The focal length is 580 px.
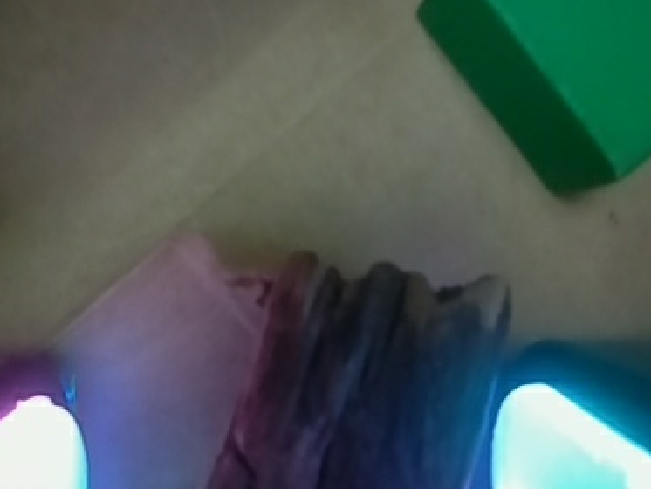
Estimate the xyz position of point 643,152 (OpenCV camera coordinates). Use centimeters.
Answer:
(3.6, -1.0, 6.6)

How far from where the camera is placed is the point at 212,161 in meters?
0.077

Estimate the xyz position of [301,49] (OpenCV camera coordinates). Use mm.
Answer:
(-3, -27, 78)

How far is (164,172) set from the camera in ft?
0.249

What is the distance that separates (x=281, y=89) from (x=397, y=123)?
0.054 ft

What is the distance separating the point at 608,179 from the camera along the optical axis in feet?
0.226

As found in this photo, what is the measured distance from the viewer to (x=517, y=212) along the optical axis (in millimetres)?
79

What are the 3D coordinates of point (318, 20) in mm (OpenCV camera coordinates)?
(-1, -31, 78)

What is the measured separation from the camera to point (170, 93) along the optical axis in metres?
0.075

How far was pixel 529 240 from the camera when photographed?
7.9cm

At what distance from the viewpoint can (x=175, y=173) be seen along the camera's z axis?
0.250ft

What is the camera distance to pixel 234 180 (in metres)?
0.076

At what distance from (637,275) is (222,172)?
0.057 meters

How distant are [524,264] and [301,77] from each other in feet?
0.128

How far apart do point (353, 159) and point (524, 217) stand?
0.079ft

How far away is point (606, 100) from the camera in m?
0.066

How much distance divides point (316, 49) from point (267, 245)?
2.8 cm
